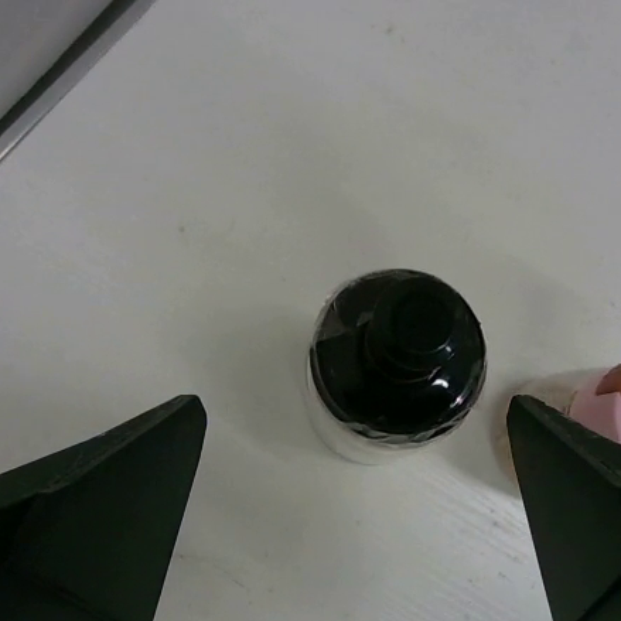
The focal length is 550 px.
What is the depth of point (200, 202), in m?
0.299
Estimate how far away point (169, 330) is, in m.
0.281
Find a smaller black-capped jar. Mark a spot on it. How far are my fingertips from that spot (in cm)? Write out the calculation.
Where the fingertips would meet: at (354, 409), depth ≈ 14.9 cm
Smaller black-capped jar: at (396, 367), depth ≈ 15.1 cm
Ahead = object depth - fingertip depth = 15.1 - 14.9 = 0.2 cm
Right of the fingertips ≈ 1.2 cm
Down from the fingertips ≈ -1.1 cm
Straight-line distance = √(ahead² + right² + down²) = √(0.2² + 1.2² + (-1.1)²) = 1.6 cm
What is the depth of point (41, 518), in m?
0.079
